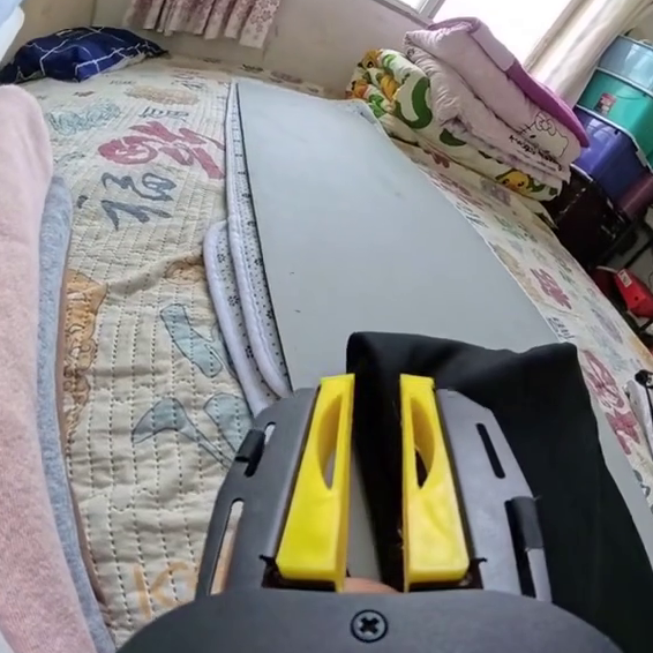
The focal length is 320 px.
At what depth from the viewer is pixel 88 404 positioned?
0.651 ft

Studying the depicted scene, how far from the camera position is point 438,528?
0.199ft

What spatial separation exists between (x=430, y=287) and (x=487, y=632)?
41.6 cm

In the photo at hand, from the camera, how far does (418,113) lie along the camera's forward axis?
106.0 cm

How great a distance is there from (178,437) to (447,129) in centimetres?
133.8

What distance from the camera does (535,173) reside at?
1.249 metres

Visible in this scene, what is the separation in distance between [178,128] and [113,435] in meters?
0.577

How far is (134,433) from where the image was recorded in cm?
19.7

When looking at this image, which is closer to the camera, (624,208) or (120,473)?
(120,473)

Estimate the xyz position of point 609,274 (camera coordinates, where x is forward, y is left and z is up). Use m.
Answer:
(1.691, -1.936, 0.445)

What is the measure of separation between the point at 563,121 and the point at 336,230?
143.4 cm

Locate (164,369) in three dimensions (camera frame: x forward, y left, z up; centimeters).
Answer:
(23.6, 12.7, -3.0)

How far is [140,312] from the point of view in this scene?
26.5 cm

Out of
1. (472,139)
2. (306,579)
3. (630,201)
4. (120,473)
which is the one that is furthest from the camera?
(630,201)

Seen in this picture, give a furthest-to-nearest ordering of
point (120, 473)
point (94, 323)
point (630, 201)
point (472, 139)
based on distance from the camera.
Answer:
point (630, 201) > point (472, 139) > point (94, 323) > point (120, 473)

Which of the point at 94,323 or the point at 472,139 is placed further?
the point at 472,139

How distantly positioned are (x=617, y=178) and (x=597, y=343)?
1.687m

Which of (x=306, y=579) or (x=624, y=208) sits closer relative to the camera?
(x=306, y=579)

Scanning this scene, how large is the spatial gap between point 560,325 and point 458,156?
93.0cm

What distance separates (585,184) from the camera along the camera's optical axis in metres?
1.418

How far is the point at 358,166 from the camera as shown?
0.658 metres

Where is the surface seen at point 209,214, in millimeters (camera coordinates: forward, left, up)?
(392, 150, 143)

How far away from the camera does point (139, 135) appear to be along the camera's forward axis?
461 mm
